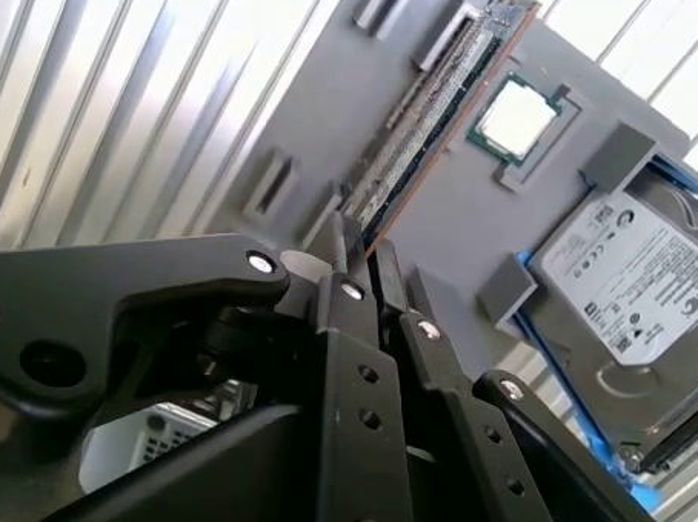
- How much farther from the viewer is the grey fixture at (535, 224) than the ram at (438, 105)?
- Around 214 millimetres
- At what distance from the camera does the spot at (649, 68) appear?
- Around 328 millimetres
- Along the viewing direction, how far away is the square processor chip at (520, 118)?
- Around 316 millimetres
